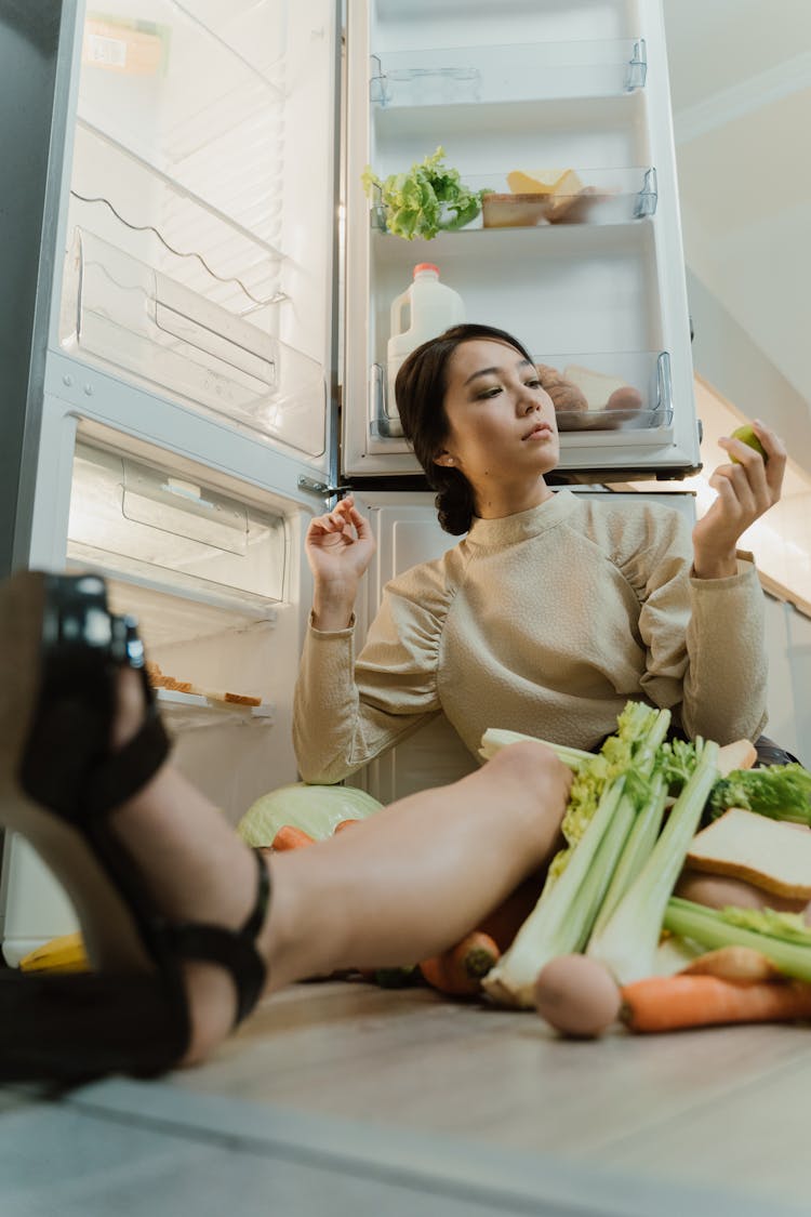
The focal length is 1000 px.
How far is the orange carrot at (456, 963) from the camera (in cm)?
80.9
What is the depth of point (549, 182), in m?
1.899
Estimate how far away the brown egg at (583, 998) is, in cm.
64.6
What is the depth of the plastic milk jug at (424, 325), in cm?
184.6
